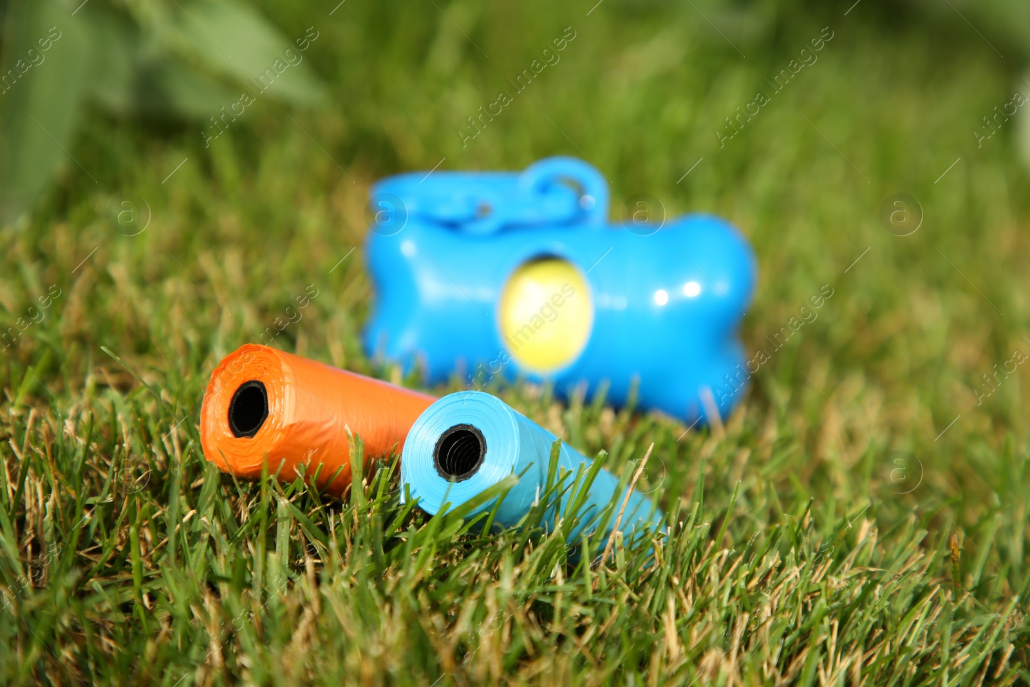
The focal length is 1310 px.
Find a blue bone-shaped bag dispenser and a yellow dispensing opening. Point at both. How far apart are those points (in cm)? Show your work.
Blue bone-shaped bag dispenser: at (556, 288), depth ≈ 30.8 cm
Yellow dispensing opening: at (545, 314), depth ≈ 30.7 cm
Gap across the image ≈ 0.7 cm
Depth gap = 30.8 − 30.7 = 0.1 cm
Total distance = √(gap across the image² + depth gap²) = √(0.7² + 0.1²) = 0.7 cm
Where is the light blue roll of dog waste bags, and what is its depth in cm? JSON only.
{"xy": [497, 453], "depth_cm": 22.9}
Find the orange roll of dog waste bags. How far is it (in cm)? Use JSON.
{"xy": [299, 416], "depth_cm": 23.1}
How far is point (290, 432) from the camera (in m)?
0.23
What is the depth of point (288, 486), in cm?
24.2
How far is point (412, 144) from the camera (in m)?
0.40
